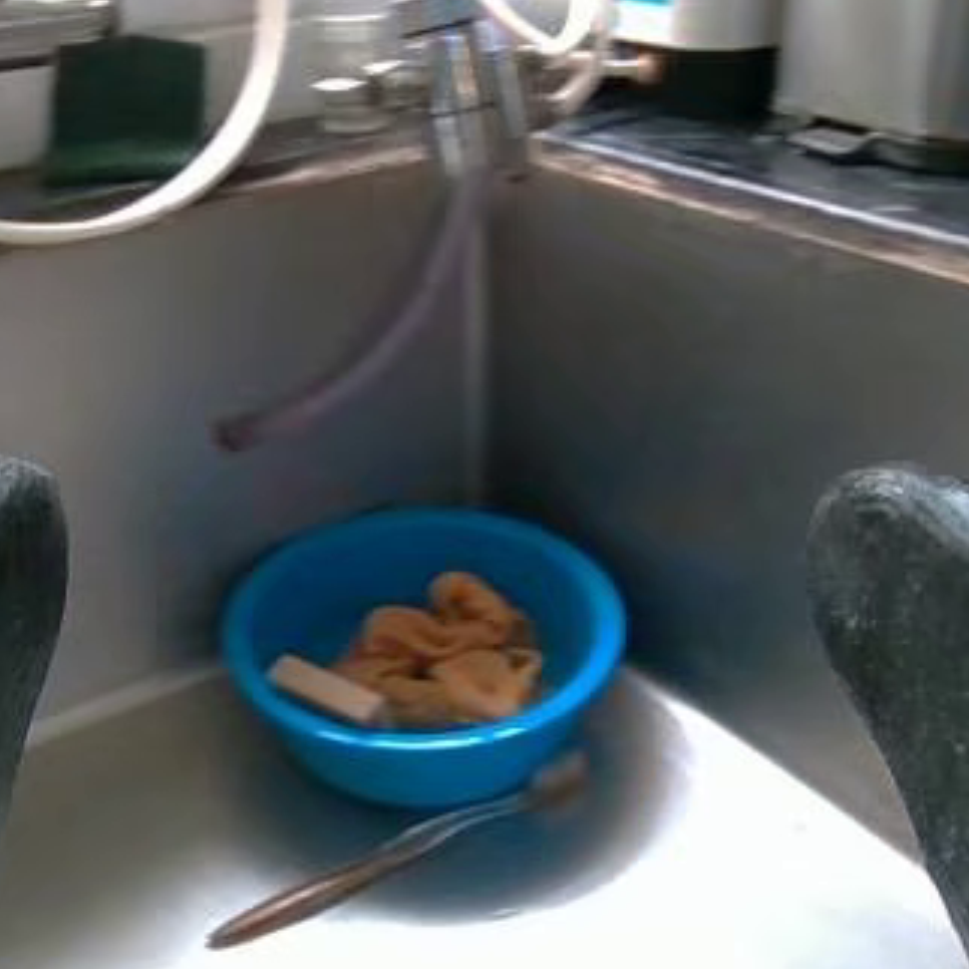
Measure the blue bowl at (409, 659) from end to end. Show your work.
Real span ≈ 15.9 cm
Opposite edges: (227, 659), (618, 659)
Span in pixels = 618 - 227 = 391 px
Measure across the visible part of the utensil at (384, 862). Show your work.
Real span ≈ 16.2 cm
Opposite edges: (208, 945), (584, 769)
Span in pixels = √((584 - 208)² + (945 - 769)²) = 415 px
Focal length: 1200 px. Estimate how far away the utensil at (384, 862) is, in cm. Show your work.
Distance from the camera = focal length · real span / span in pixels = 1200 · 16.2 / 415 = 46.8 cm
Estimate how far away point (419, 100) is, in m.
0.34
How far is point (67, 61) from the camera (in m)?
0.48
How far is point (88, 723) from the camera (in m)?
0.54
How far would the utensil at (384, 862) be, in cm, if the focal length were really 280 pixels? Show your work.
Distance from the camera = focal length · real span / span in pixels = 280 · 16.2 / 415 = 10.9 cm
